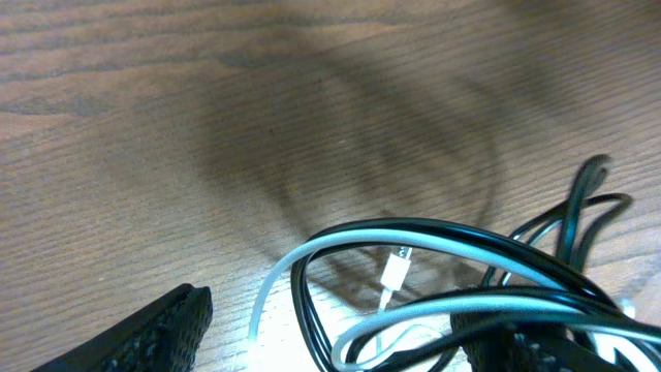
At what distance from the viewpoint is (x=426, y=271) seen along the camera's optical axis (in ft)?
0.634

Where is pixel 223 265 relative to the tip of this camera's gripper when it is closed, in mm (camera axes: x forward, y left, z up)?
(85, 58, -9)

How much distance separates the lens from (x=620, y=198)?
0.674 ft

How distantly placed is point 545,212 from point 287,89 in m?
0.169

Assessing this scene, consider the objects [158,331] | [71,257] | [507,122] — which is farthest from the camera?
[507,122]

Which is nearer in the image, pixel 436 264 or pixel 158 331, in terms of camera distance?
pixel 158 331

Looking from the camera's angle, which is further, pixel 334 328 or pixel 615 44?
pixel 615 44

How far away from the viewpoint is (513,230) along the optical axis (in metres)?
0.199

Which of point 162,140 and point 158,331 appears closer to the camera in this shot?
point 158,331

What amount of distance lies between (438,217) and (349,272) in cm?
6.0

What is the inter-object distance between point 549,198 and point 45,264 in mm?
283

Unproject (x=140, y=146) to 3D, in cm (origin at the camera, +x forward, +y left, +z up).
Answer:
(17.6, 10.2, 2.1)

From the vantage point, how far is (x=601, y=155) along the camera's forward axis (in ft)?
0.642

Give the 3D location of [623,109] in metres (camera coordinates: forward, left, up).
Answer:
(0.209, -0.183, 0.049)

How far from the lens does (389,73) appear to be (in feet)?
0.630

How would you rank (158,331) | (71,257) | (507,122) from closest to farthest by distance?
(158,331) < (71,257) < (507,122)

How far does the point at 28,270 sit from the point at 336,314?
0.161m

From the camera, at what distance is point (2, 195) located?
16.8 cm

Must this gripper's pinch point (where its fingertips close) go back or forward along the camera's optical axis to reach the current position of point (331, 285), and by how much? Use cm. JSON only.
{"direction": "forward", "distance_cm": 9.2}

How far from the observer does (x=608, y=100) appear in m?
0.208

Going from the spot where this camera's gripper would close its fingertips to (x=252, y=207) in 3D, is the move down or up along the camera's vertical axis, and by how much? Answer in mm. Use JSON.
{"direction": "up", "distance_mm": 23}

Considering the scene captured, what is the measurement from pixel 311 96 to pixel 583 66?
0.170 metres

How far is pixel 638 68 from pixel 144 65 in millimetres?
296

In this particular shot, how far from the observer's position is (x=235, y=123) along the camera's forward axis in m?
0.182

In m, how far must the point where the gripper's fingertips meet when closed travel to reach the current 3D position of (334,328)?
0.102

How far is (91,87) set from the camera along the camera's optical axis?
0.570ft

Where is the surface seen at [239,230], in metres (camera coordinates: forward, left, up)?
(0.182, 0.051, -0.024)
